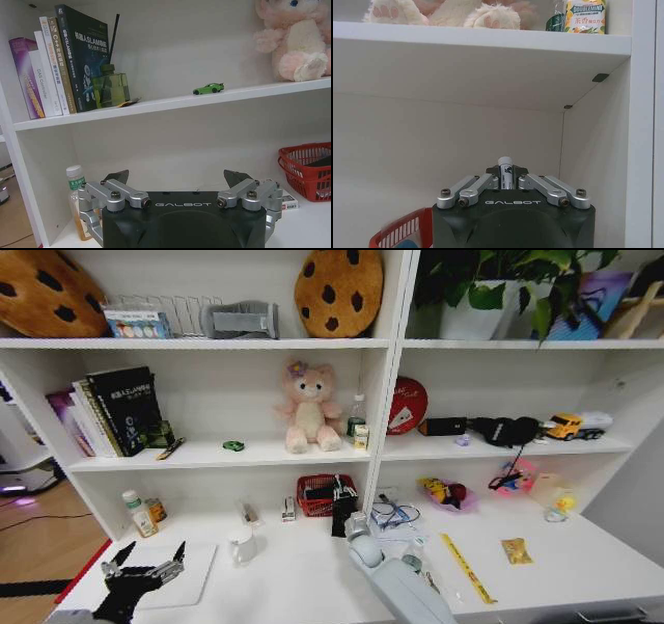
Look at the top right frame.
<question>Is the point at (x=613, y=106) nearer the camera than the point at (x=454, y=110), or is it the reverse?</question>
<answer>The point at (x=613, y=106).</answer>
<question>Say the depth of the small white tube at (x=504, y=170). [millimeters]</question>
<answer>The small white tube at (x=504, y=170) sits about 199 mm away.</answer>
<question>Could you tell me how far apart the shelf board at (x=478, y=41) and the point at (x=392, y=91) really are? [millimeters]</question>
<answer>270 mm</answer>
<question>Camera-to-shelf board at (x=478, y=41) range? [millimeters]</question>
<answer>181 mm or so.</answer>
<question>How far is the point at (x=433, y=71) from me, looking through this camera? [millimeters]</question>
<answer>255 mm, roughly.</answer>
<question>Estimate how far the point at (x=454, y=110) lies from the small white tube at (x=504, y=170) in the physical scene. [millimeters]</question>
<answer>I'd say 255 mm.</answer>
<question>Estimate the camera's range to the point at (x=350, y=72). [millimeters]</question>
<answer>I'd say 298 mm.</answer>
